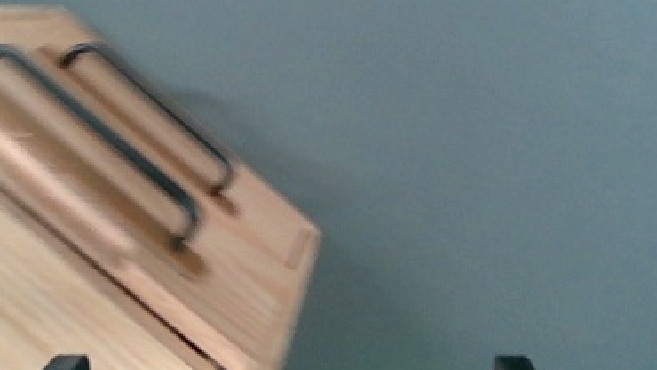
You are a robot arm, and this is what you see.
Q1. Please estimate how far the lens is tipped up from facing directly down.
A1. around 16 deg

